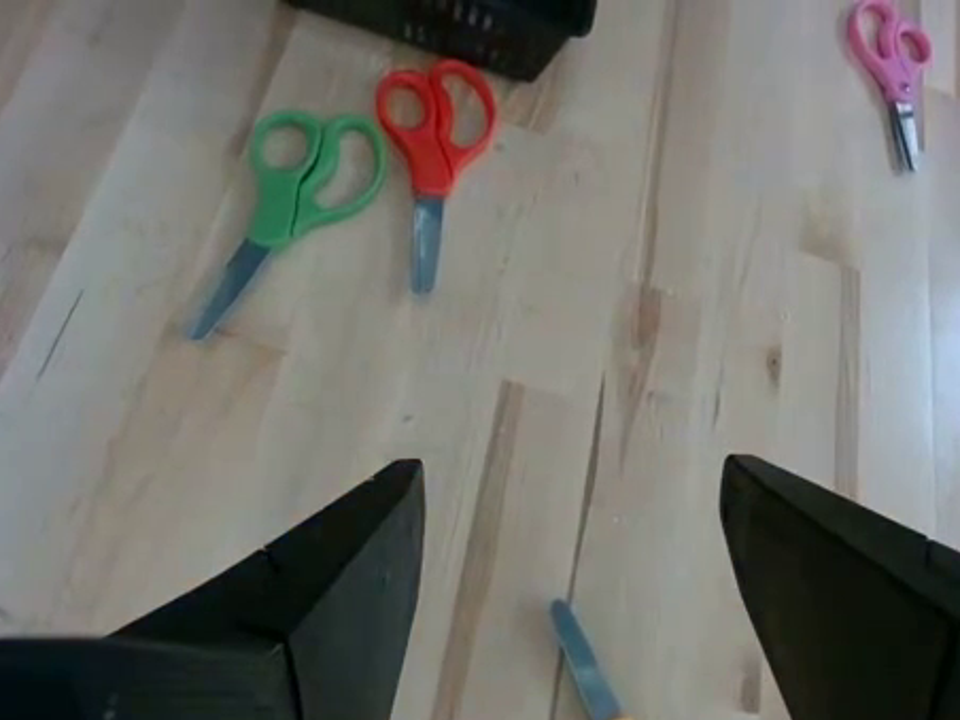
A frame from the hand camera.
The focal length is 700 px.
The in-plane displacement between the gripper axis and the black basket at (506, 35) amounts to 0.7 inches to the left and 3.5 inches up.
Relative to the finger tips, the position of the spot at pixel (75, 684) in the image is lower.
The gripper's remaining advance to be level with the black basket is 9.6 inches.
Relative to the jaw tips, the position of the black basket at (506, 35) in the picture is higher.
